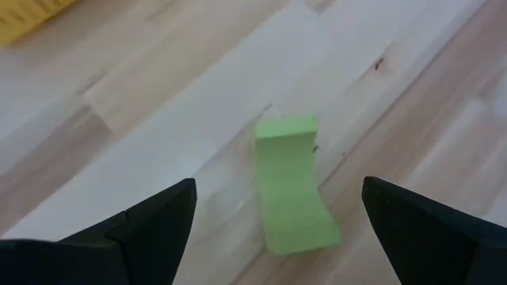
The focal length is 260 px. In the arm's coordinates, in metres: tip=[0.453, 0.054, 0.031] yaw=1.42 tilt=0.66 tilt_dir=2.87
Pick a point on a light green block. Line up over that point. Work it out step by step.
Light green block: pixel (292, 186)
Spot straight below the gripper: (273, 194)
Error right in the picture ≈ 0.009 m
Error up in the picture ≈ 0.004 m
Picture right, in the arm's axes = (cos(yaw), sin(yaw)) = (cos(1.42), sin(1.42)) = (0.150, 0.989)
Picture up, in the arm's axes = (-sin(yaw), cos(yaw)) = (-0.989, 0.150)
Move = error right × picture right + error up × picture up = 0.009 × (0.150, 0.989) + 0.004 × (-0.989, 0.150) = (-0.003, 0.010) m
New position = tip + move = (0.453, 0.054) + (-0.003, 0.010) = (0.450, 0.064) m
Length of the move = √((-0.003)² + 0.010²) = 0.010 m
Already lined up (within 0.02 m)? 0.010 < 0.02, so yes
